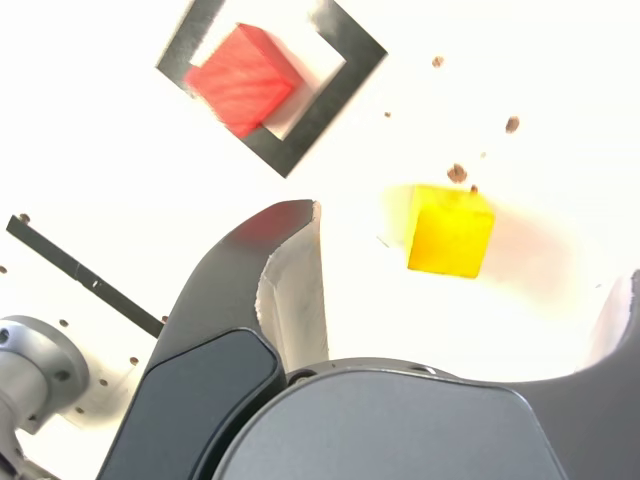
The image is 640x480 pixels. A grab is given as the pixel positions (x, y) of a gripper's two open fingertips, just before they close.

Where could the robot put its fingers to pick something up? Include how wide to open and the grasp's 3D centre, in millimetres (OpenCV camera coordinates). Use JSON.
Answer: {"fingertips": [[204, 19], [304, 139]], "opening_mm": 86, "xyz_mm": [-35, -91, 224]}

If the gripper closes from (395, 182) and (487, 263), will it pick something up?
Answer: Yes

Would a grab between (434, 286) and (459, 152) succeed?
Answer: Yes

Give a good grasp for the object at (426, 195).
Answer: [[391, 215], [494, 231]]

